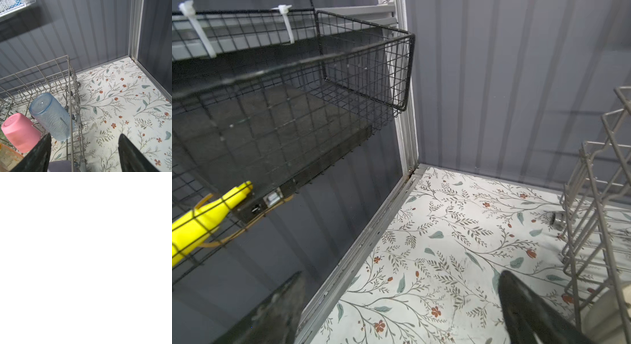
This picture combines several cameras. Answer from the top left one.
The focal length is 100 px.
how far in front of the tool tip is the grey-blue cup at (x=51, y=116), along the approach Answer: 12.2 cm
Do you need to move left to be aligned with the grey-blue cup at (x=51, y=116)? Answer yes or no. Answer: yes
